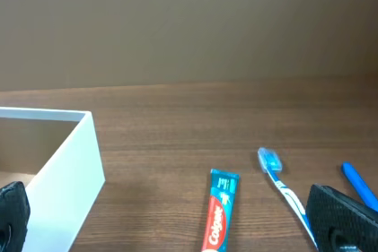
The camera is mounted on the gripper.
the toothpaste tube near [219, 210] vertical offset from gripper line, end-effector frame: 16.4 cm down
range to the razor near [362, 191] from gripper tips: 31.9 cm
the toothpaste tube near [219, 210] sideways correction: 4.5 cm to the right
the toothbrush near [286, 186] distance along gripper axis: 19.7 cm
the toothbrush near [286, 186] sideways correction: 13.2 cm to the right
